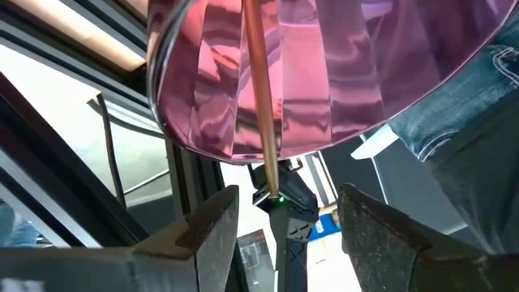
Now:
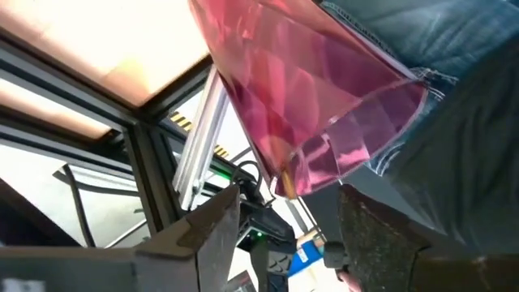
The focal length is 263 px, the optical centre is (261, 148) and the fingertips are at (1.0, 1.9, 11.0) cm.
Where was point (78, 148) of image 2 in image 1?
[112, 79]
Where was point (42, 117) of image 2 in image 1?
[76, 37]
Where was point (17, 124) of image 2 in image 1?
[52, 41]
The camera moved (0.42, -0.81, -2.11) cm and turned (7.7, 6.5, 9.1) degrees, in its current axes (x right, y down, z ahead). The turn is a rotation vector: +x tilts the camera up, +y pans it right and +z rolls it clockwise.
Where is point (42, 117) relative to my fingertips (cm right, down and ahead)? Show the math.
In image 1: (76, 37)
Lens distortion: small
With the camera's turn undone = (76, 37) rotated by (-7.7, -6.5, -9.1) degrees = (23, 102)
Shift in x = 23 − 42 = -19 px
Pixels from centre = 23 − 261 = -238 px
Depth = (focal length × move right − pixels from centre × move ahead) / shift = (263 × 0.42 − (-238) × (-2.11)) / (-19) = (110.46 − 502.18) / (-19) = -391.72 / (-19) = 20.6 cm
Right of the camera ≈ -17.4 cm
Down from the camera ≈ -2.5 cm
Offset = (right, down, depth) − fingertips = (-17.4, -2.5, 20.6) − (1.0, 1.9, 11.0) = (-18.4, -4.4, 9.6) cm
If I closed now, would that point be between the fingertips? no
